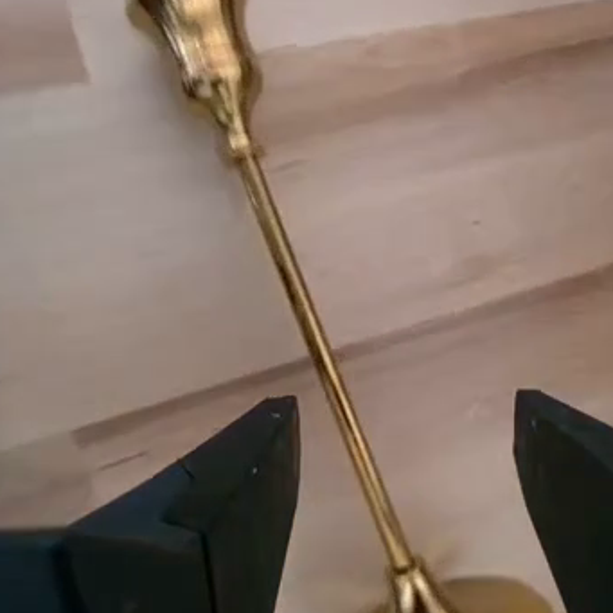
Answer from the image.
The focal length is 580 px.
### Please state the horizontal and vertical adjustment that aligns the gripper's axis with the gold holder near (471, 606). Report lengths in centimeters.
Go 2.8 centimeters right and 10.5 centimeters down.

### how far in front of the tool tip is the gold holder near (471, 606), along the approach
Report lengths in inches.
2.2 inches in the pointing direction.

